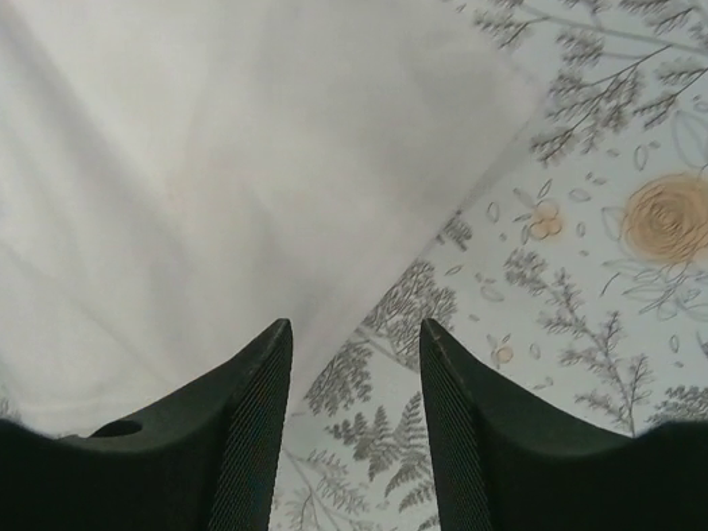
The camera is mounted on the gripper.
Operator: Depth to the spot at (668, 150), please. (in m) Round it. Number only.
Robot: 0.21
Operator: How far away from the viewer does the spot at (417, 414) sit, in m? Round it. Number only.
Robot: 0.27
Operator: For my depth test, please say which of the spot at (704, 245) and the spot at (399, 431) is the farther object.
Robot: spot at (399, 431)
